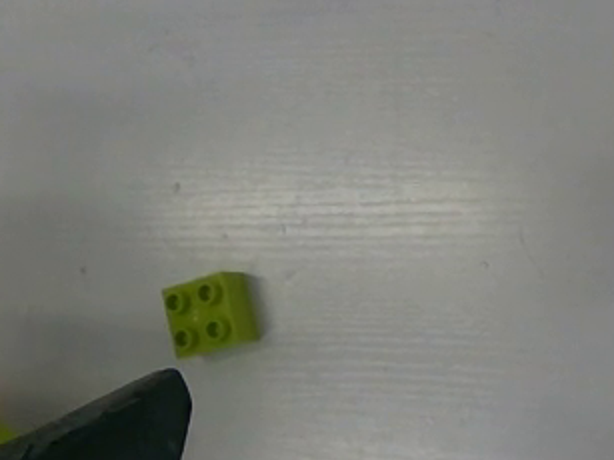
At which pixel can you see a single brick, and how far away, in millimetres? (211, 311), 346mm
Please report the distance between the lens and point (525, 373). Answer in millimetres. Leave out the unit. 304
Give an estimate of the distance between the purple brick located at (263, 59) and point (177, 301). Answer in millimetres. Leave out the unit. not in this picture
